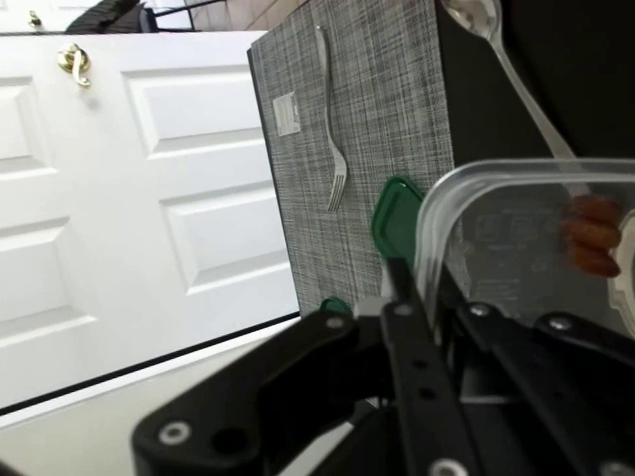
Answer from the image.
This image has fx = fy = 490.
The camera is separated from the surface at column 381, row 266 by 48.4 cm.
Looking through the camera, the surface at column 131, row 355 is about 98.6 cm away.
The Euclidean distance from the surface at column 206, row 26 to the surface at column 574, row 233 measures 313.0 cm.
Along the camera's viewing axis, the surface at column 132, row 240 is 105.5 cm out.
Of the surface at column 86, row 361 and the surface at column 574, row 233, the camera is farther from the surface at column 86, row 361.
The surface at column 184, row 441 is at a depth of 8.3 cm.
The distance between the lens and the surface at column 206, row 26 is 294.3 cm.
A string stretched from the surface at column 131, row 355 to the surface at column 184, row 441 would measure 99.0 cm.
